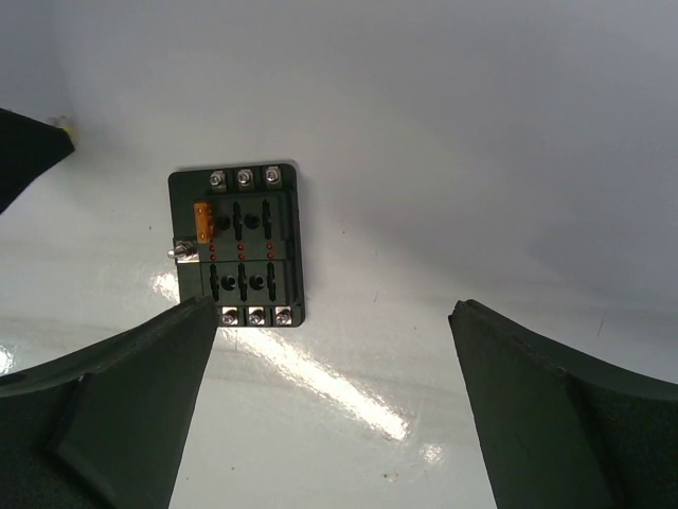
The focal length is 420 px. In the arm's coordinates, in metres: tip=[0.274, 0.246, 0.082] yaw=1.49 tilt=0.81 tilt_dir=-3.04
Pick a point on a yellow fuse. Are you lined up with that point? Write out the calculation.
Yellow fuse: pixel (203, 209)
Going straight down, the gripper lands at: (356, 280)
Error right in the picture ≈ -0.068 m
Error up in the picture ≈ 0.036 m
Picture right, in the arm's axes = (cos(yaw), sin(yaw)) = (cos(1.49), sin(1.49)) = (0.081, 0.997)
Picture up, in the arm's axes = (-sin(yaw), cos(yaw)) = (-0.997, 0.081)
Move = error right × picture right + error up × picture up = -0.068 × (0.081, 0.997) + 0.036 × (-0.997, 0.081) = (-0.041, -0.065) m
Goal = tip + move = (0.274, 0.246) + (-0.041, -0.065) = (0.233, 0.181) m
Length of the move = √((-0.041)² + (-0.065)²) = 0.077 m
Lined up (within 0.02 m)? 0.077 ≥ 0.02, so no
